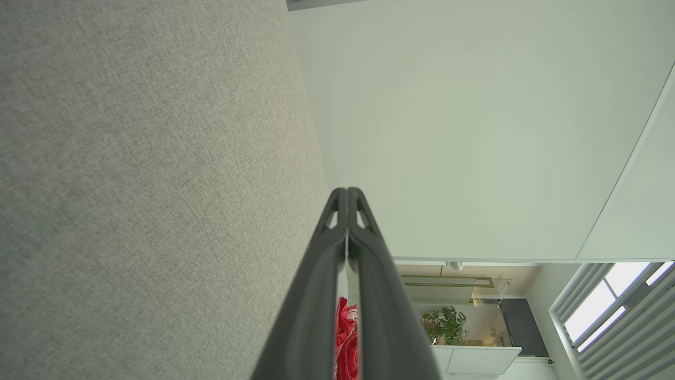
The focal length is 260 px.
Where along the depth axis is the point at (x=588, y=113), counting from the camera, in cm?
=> 65
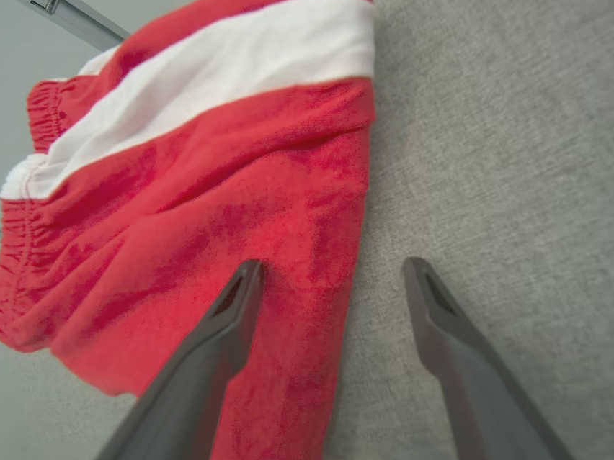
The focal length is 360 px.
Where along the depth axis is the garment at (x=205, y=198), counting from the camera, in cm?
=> 11
